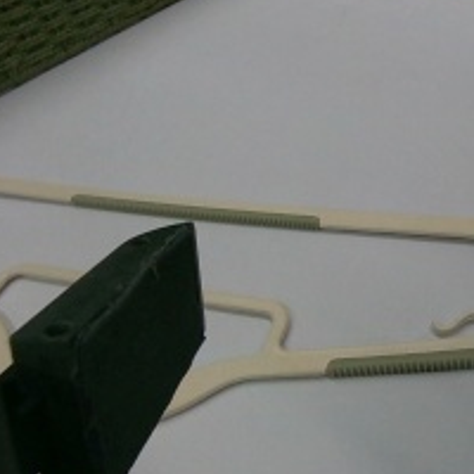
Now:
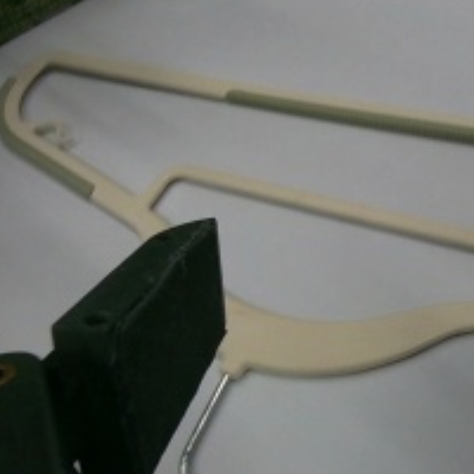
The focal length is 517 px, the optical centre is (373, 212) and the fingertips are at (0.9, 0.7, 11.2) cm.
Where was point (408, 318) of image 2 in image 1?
[193, 375]
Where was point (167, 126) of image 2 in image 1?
[13, 231]
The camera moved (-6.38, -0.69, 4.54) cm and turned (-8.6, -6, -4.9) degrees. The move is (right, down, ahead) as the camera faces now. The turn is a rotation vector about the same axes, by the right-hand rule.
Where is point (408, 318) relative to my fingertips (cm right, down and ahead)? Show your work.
Same point in image 1: (193, 375)
Lens distortion: small
With the camera's turn undone = (193, 375) rotated by (8.6, 6, 4.9) degrees = (247, 277)
Disparity in x = 247 − 408 = -161 px
Pixels from centre = 247 − 373 = -126 px
Depth = (focal length × move right − pixels from centre × move ahead) ÷ disparity = (517 × (-6.38) − (-126) × 4.54) ÷ (-161) = (-3298.46 − (-572.04)) ÷ (-161) = -2726.42 ÷ (-161) = 16.9 cm
Right of the camera = (x − centre x) × depth ÷ focal length = (408 − 373) × 16.9 ÷ 517 = 1.1 cm
Down from the camera = (y − centre y) × depth ÷ focal length = (318 − 212) × 16.9 ÷ 517 = 3.5 cm
Offset = (right, down, depth) − fingertips = (1.1, 3.5, 16.9) − (0.9, 0.7, 11.2) = (0.2, 2.8, 5.7) cm
Is that point where the fingertips would close? no
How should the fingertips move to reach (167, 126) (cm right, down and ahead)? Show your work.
Same point in image 1: (13, 231)
Lens distortion: small
With the camera's turn undone = (13, 231) rotated by (8.6, 6, 4.9) degrees = (88, 127)
Disparity in x = 88 − 167 = -79 px
Pixels from centre = 88 − 373 = -285 px
Depth = (focal length × move right − pixels from centre × move ahead) ÷ disparity = (517 × (-6.38) − (-285) × 4.54) ÷ (-79) = (-3298.46 − (-1293.9)) ÷ (-79) = -2004.56 ÷ (-79) = 25.4 cm
Right of the camera = (x − centre x) × depth ÷ focal length = (167 − 373) × 25.4 ÷ 517 = -10.1 cm
Down from the camera = (y − centre y) × depth ÷ focal length = (126 − 212) × 25.4 ÷ 517 = -4.2 cm
Offset = (right, down, depth) − fingertips = (-10.1, -4.2, 25.4) − (0.9, 0.7, 11.2) = (-11.0, -4.9, 14.2) cm
Is that point where the fingertips would close? no
